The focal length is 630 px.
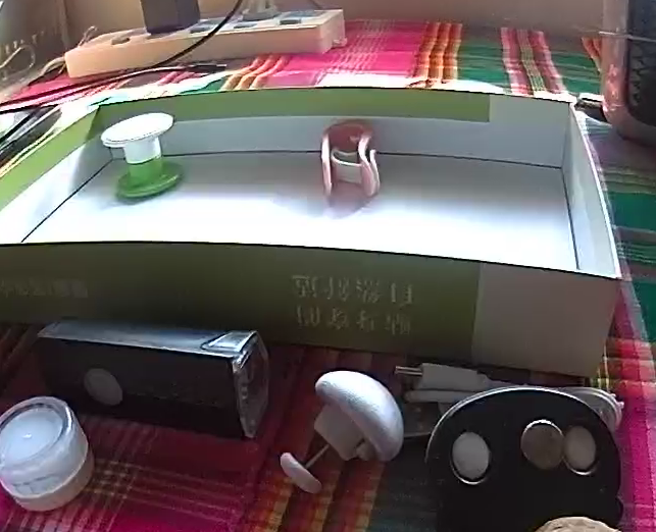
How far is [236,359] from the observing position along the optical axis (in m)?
0.149

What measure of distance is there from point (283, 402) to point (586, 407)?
0.268ft

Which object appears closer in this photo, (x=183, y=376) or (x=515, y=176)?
(x=183, y=376)

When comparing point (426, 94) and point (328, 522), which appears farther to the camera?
point (426, 94)

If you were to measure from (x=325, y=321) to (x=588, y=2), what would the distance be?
1.738 feet

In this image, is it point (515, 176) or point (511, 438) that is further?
point (515, 176)

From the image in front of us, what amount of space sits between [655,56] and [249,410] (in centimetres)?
26.7

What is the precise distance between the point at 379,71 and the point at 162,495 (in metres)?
0.357

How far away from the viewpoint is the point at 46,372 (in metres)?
0.168

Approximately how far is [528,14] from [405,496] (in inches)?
22.09

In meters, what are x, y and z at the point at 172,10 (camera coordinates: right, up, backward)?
(-0.135, 0.236, -0.522)

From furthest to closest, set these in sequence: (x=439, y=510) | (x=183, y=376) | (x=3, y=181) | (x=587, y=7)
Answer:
(x=587, y=7) → (x=3, y=181) → (x=183, y=376) → (x=439, y=510)

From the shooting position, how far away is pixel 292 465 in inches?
5.51

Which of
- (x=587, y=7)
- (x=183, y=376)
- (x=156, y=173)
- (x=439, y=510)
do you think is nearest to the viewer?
(x=439, y=510)

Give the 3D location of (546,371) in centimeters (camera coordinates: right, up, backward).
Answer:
(6.2, -2.8, -16.9)

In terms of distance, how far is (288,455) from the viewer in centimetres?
14.2

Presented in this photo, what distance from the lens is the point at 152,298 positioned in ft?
0.618

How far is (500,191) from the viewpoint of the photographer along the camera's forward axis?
26.2 centimetres

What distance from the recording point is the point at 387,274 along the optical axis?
16.3 cm

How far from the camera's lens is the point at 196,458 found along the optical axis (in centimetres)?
15.7

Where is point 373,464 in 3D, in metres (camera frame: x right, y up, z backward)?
(0.012, -0.049, -0.150)

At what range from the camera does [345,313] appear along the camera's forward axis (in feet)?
0.573

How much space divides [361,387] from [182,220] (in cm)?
14.8
